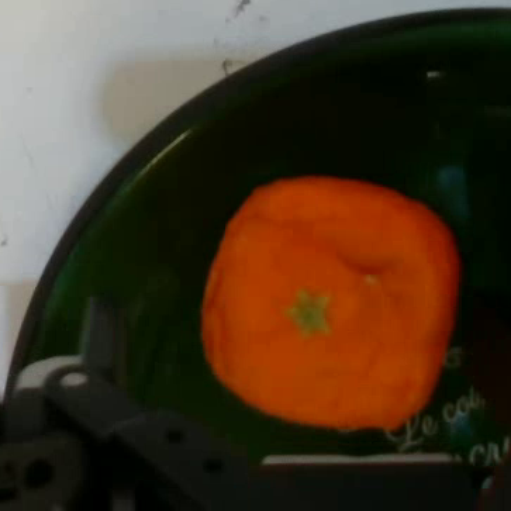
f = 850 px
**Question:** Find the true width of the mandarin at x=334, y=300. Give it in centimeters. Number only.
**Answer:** 5.3

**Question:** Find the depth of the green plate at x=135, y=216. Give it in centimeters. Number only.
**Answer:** 20.2

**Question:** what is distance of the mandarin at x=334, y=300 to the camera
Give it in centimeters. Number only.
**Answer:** 18.5

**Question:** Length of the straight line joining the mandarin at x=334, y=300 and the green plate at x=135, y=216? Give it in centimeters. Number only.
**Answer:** 4.9

